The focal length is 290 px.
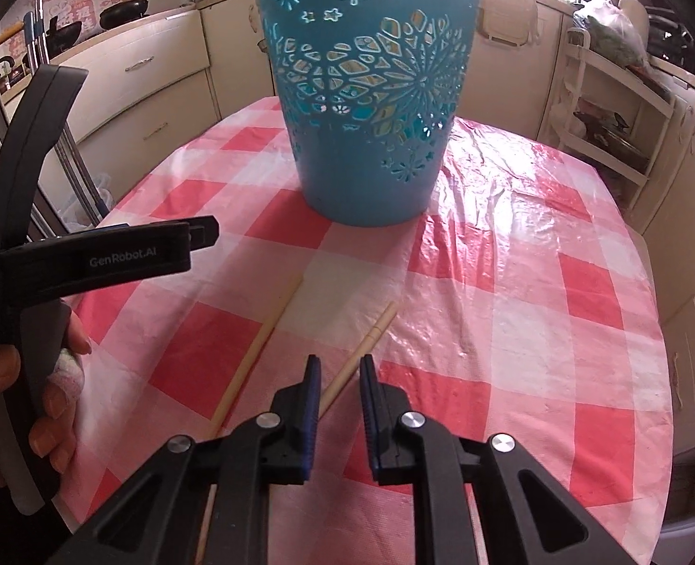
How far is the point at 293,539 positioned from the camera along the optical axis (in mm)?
81

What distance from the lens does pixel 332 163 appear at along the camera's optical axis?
15.5cm

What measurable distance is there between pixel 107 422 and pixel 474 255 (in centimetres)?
24.1

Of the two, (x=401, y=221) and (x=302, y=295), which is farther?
(x=401, y=221)

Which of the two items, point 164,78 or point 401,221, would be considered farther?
point 164,78

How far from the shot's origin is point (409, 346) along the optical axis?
0.450ft

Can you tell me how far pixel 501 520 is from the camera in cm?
4.3

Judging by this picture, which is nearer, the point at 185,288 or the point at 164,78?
the point at 185,288

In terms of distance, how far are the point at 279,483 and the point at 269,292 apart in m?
0.110

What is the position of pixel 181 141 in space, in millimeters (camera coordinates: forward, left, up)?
(1116, 790, 688)

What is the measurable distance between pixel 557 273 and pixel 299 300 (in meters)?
0.171

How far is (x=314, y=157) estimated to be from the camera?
0.157 meters

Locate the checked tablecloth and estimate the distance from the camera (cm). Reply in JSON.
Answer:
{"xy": [508, 308], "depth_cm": 14.8}

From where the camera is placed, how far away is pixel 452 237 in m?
0.182

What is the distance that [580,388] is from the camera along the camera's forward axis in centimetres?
11.3

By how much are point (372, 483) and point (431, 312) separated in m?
0.090

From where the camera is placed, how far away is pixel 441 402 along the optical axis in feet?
0.388

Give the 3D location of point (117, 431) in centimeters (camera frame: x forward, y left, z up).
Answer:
(10.3, 12.1, -7.8)
